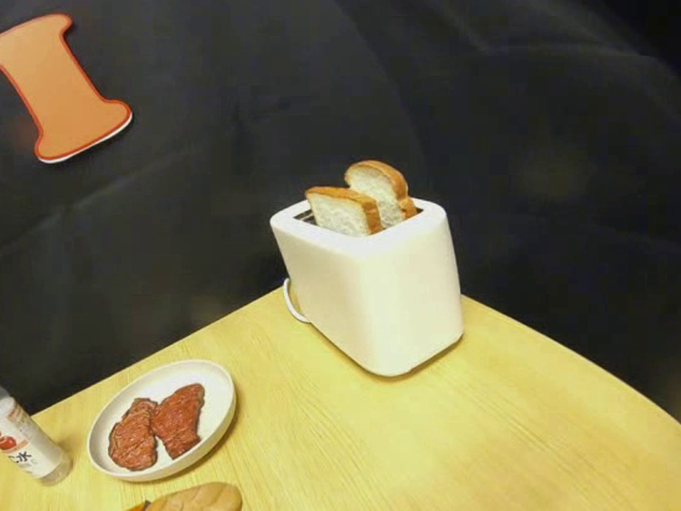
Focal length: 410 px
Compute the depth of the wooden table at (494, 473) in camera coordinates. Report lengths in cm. 25.9 cm
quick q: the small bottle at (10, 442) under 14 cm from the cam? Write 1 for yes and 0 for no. 0
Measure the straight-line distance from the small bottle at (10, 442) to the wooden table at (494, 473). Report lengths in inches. 19.6 in
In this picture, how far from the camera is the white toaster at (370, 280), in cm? 34.8 cm
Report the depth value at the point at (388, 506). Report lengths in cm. 25.1 cm
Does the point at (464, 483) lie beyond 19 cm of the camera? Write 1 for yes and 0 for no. 1
